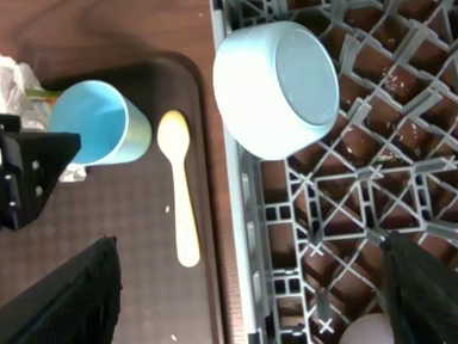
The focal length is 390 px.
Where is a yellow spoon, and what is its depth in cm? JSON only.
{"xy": [173, 139], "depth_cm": 40.8}
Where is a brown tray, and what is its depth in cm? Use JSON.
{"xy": [118, 204], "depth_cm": 41.2}
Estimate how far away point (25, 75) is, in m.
0.425
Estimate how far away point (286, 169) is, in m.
0.379
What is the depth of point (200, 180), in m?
0.400
